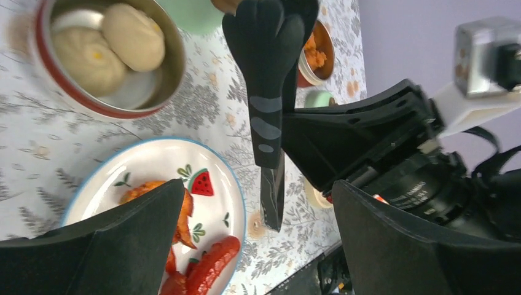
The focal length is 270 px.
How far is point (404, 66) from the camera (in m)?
0.730
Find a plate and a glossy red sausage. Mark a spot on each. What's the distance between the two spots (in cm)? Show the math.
Plate: pixel (163, 158), depth ≈ 28.4 cm
Glossy red sausage: pixel (225, 249), depth ≈ 31.1 cm
Difference in the image plane ≈ 12.5 cm
Depth difference = 31.1 - 28.4 = 2.7 cm
Distance = √(difference in the image plane² + depth difference²) = √(12.5² + 2.7²) = 12.8 cm
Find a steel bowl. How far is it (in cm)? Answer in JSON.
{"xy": [147, 91], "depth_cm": 27.4}
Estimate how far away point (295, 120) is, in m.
0.214
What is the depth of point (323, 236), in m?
0.535
